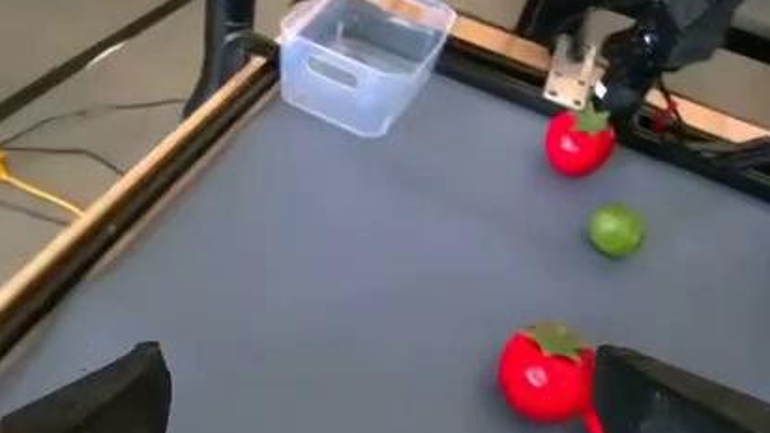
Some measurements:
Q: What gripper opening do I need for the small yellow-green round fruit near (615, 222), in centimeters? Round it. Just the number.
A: 5
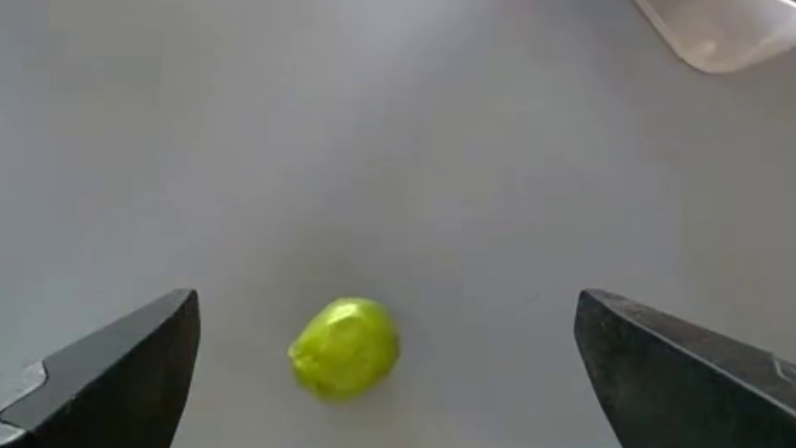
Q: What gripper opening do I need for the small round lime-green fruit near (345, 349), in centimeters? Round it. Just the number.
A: 5
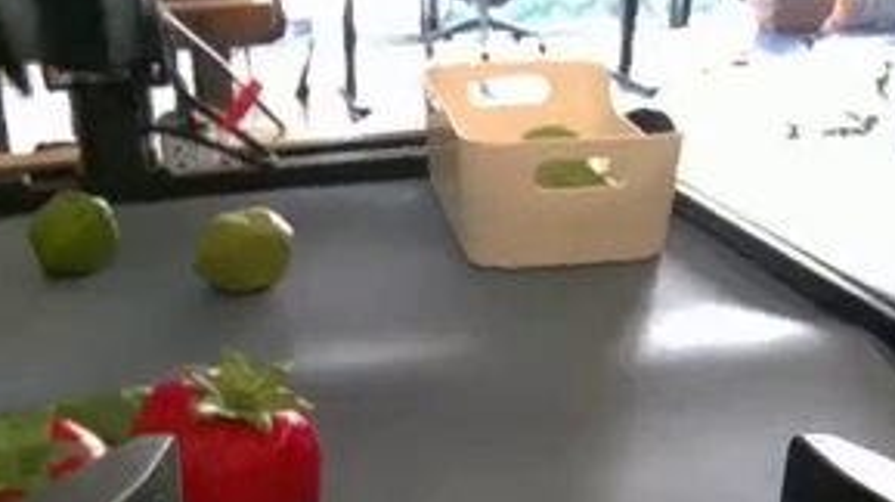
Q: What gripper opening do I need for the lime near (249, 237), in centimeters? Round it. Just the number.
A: 5
